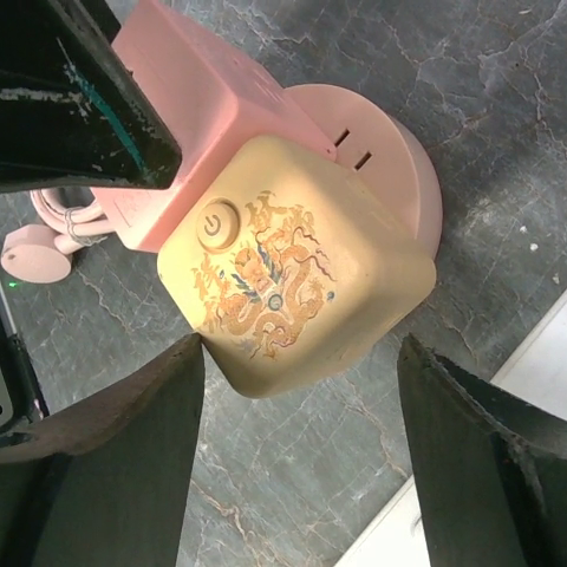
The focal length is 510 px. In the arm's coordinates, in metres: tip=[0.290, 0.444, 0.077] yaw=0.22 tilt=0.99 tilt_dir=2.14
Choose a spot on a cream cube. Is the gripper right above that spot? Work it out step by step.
Cream cube: pixel (293, 278)
Where the gripper would land: (301, 342)
Gap right in the image ≈ 0.007 m
Gap up in the image ≈ 0.018 m
Image right, in the arm's axes = (cos(yaw), sin(yaw)) = (cos(0.22), sin(0.22)) = (0.976, 0.218)
Image up, in the arm's axes = (-sin(yaw), cos(yaw)) = (-0.218, 0.976)
Move = gap right · image right + gap up · image up = 0.007 · (0.976, 0.218) + 0.018 · (-0.218, 0.976) = (0.003, 0.019) m
Goal = tip + move = (0.290, 0.444) + (0.003, 0.019) = (0.293, 0.463) m
Length of the move = √(0.003² + 0.019²) = 0.019 m
Lined up (within 0.02 m)? 0.019 < 0.02, so yes
